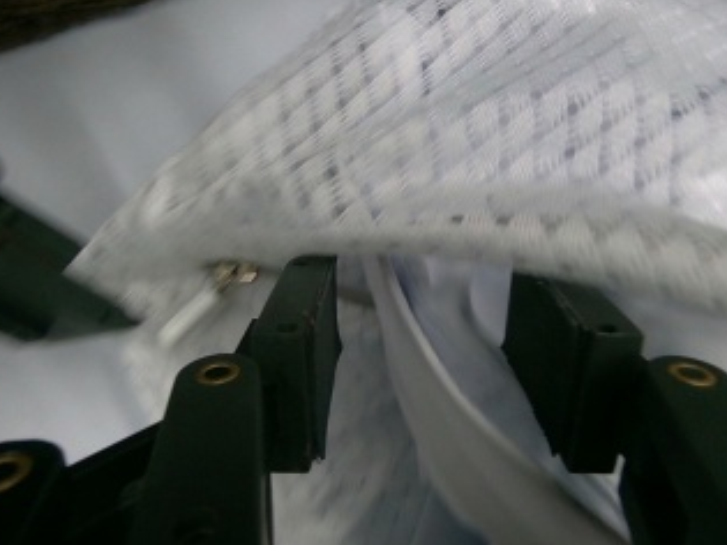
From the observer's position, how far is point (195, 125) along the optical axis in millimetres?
172

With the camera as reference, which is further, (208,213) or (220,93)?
(220,93)

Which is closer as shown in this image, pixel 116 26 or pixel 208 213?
pixel 208 213

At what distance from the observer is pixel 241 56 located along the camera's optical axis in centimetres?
18.1

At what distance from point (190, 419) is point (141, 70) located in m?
0.153

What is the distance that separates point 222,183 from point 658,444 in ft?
0.271

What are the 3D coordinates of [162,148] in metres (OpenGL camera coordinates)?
(-0.066, 0.041, -0.168)

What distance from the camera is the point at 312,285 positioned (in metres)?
0.089

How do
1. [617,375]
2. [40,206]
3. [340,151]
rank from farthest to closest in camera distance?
[40,206] → [340,151] → [617,375]

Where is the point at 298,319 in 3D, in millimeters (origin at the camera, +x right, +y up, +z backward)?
(-10, -7, -77)

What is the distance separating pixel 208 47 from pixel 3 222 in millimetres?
101

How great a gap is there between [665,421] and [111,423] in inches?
5.35

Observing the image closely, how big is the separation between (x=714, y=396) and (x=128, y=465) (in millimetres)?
76

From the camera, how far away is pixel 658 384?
2.56 inches

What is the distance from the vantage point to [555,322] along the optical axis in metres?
0.083

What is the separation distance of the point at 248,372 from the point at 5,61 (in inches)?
6.51

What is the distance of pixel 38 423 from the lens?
0.451 feet

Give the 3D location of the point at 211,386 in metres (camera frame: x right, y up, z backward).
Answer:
(-0.020, -0.015, -0.067)

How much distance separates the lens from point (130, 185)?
0.162 meters

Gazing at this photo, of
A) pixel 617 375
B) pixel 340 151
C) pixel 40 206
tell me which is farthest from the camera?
pixel 40 206

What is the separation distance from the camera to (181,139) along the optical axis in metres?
0.170

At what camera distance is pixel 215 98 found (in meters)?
0.176
